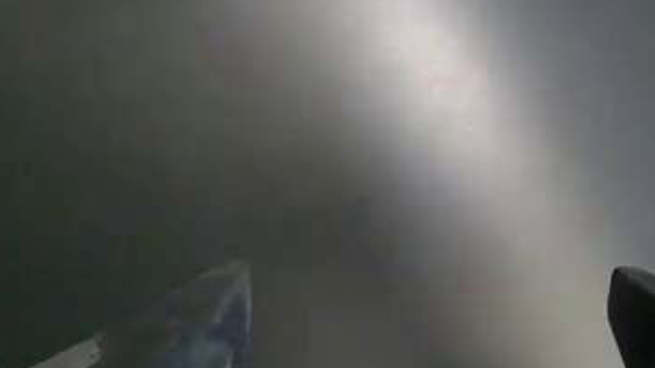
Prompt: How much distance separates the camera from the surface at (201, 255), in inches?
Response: It's about 9.0 inches away.

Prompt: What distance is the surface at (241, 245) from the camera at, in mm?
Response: 228 millimetres.

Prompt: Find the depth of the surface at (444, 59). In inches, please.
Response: The camera is 8.8 inches from the surface at (444, 59).

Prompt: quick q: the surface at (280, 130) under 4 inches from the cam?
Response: No

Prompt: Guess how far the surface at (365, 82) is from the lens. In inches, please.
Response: It's 8.8 inches away.

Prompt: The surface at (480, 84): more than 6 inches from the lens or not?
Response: Yes

